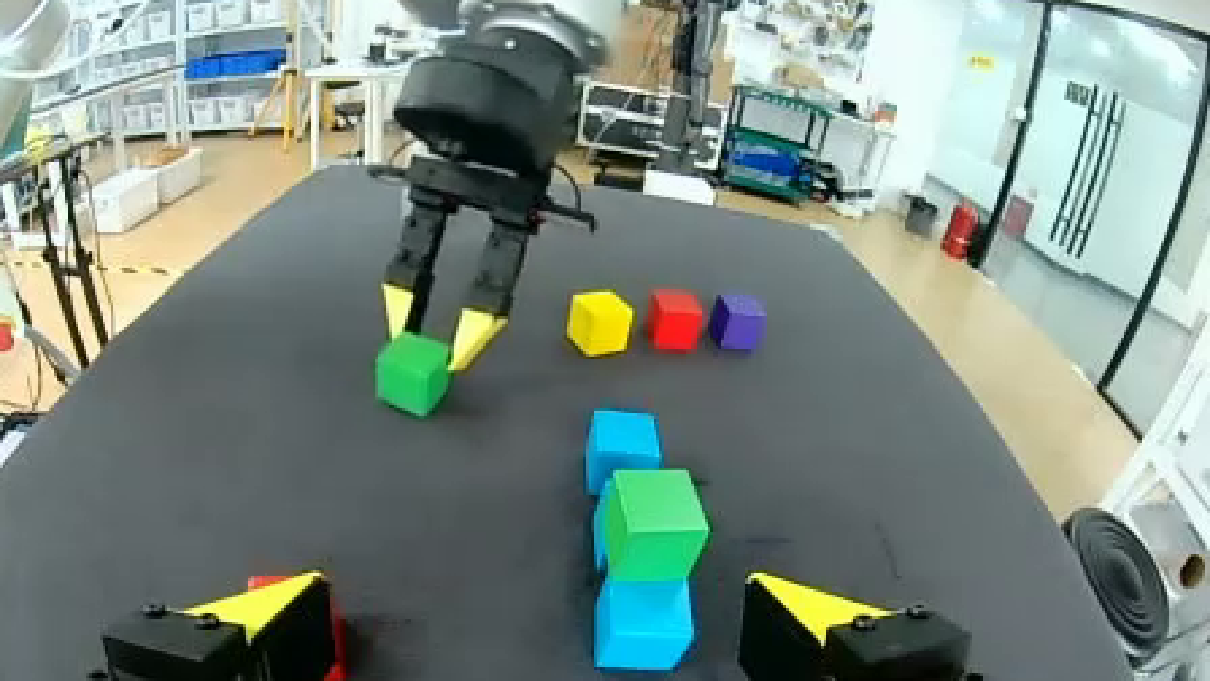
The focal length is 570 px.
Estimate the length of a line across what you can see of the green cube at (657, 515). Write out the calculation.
Actual span ≈ 3.9 cm
Opposite edges: (657, 471), (657, 579)
Span in the image = 579 − 471 = 108 px
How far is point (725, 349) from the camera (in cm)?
39.9
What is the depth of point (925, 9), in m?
3.15
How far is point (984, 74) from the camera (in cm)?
311.7
